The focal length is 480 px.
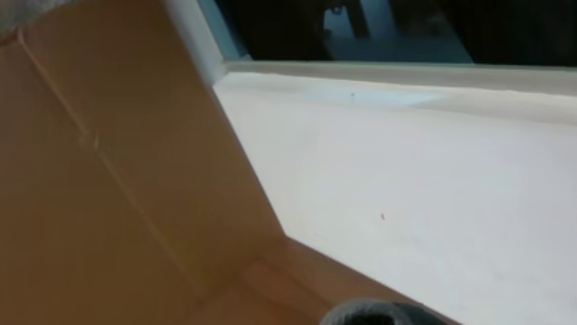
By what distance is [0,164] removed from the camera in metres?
0.72

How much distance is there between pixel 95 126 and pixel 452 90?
563 mm

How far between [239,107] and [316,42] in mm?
230

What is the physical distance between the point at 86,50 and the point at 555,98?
65.4 centimetres

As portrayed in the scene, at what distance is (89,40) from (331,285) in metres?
0.55

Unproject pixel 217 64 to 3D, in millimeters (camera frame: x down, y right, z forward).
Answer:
(-172, -122, 864)

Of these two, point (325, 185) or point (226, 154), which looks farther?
point (226, 154)

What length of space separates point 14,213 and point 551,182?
72.1cm

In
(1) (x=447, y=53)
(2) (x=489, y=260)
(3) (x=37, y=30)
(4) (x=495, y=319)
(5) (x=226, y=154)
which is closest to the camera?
(1) (x=447, y=53)

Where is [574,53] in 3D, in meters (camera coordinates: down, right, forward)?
(-0.088, 0.232, 0.373)

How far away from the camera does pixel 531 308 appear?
0.51 m

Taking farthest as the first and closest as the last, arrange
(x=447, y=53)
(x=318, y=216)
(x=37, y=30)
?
(x=318, y=216), (x=37, y=30), (x=447, y=53)

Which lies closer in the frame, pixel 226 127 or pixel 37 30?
pixel 37 30

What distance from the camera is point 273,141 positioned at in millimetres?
793

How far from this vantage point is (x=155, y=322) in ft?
2.90

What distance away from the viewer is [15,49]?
2.316 feet

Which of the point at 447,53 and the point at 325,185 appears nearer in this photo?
the point at 447,53

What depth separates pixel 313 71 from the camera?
0.65 metres

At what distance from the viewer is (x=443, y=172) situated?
0.50 metres

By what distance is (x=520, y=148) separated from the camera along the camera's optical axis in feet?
1.33

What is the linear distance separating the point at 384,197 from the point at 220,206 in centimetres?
38.5

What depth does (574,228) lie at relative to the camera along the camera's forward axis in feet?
1.33

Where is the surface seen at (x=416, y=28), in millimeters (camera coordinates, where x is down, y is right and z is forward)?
(-136, 132, 489)
